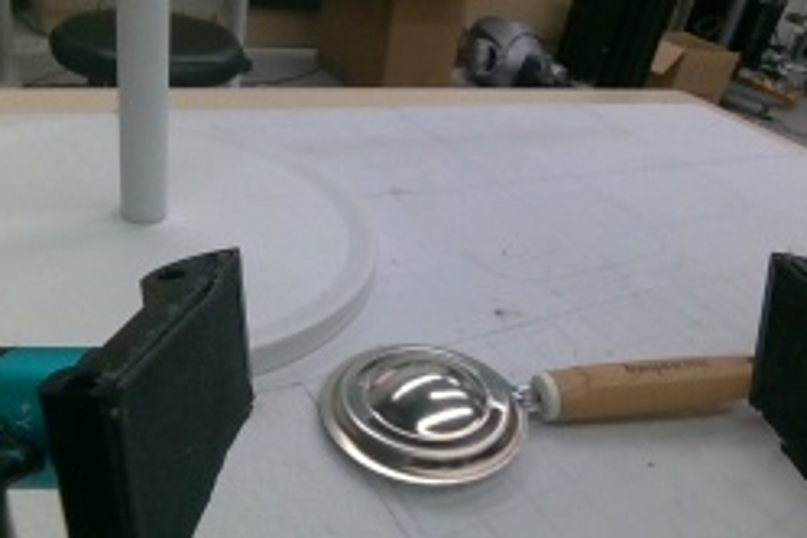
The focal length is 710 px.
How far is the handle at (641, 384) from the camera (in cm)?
27.1
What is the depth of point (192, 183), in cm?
34.7
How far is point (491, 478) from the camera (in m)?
0.237
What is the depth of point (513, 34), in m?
2.670
